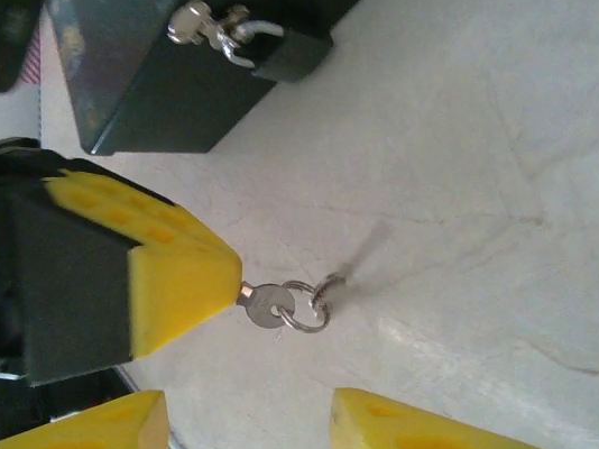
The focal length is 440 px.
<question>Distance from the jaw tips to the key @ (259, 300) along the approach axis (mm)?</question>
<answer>58</answer>
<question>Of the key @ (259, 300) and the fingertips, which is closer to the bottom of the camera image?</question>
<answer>the fingertips</answer>
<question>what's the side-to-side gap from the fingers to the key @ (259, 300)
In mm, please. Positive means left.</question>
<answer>-5</answer>
